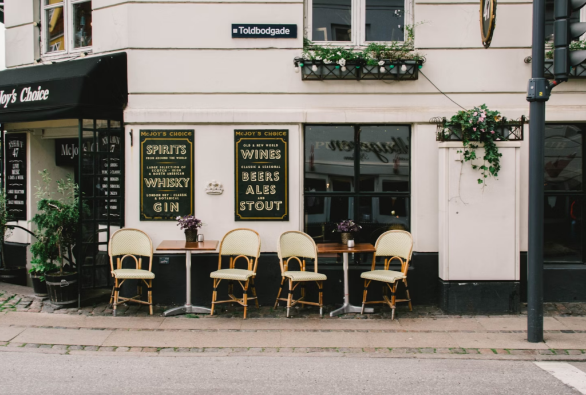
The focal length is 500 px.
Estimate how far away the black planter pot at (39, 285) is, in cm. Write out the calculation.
Edges: (36, 274), (42, 296)
Real span ≈ 35.5 cm
Span in the image = √((42 − 36)² + (296 − 274)²) = 23 px
Distance from the camera = focal length × real span ÷ span in the image = 500 × 35.5 ÷ 23 = 771.7 cm
